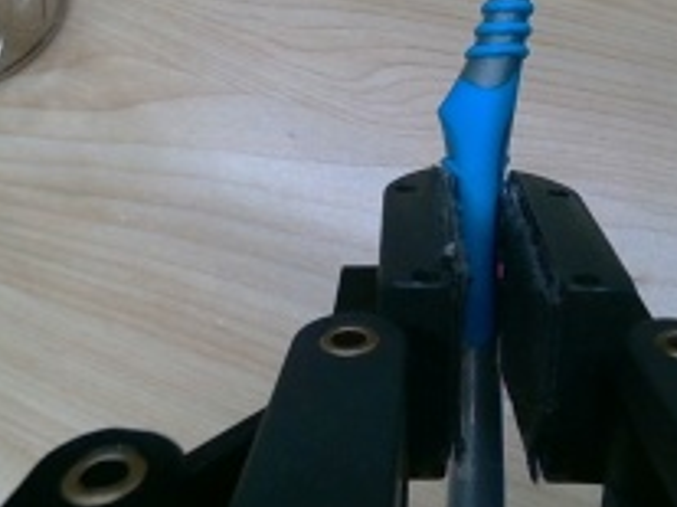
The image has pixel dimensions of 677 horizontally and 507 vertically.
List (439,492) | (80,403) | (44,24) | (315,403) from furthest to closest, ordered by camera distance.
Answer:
(44,24) → (80,403) → (439,492) → (315,403)

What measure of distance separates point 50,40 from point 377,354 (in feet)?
0.76

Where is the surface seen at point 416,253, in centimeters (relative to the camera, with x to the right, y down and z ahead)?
(1.0, 0.0, 8.4)

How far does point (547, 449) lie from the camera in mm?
80

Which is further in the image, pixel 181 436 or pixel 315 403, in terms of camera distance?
pixel 181 436

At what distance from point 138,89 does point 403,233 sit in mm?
180

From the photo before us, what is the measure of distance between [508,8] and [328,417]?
0.07 metres

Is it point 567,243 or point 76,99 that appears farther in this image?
point 76,99

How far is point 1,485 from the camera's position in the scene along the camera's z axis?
199 mm

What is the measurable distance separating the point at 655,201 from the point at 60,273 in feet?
0.58

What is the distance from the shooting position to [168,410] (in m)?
0.20

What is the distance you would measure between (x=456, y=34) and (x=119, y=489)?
0.666ft

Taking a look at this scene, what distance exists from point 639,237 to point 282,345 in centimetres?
10.5

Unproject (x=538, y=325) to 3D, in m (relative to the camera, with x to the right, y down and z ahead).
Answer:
(0.023, 0.008, 0.080)

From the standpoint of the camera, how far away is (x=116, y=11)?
0.856 feet

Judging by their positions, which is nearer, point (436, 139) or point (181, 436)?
point (181, 436)

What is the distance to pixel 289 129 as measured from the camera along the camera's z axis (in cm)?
22.8

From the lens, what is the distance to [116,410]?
0.20 meters

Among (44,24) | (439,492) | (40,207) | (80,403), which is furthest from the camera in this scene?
(44,24)

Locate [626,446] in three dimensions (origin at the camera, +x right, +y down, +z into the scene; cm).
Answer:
(3.0, 2.0, 7.3)

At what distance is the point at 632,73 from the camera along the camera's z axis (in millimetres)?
216

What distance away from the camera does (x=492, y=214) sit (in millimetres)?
107

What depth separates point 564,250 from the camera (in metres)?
0.08
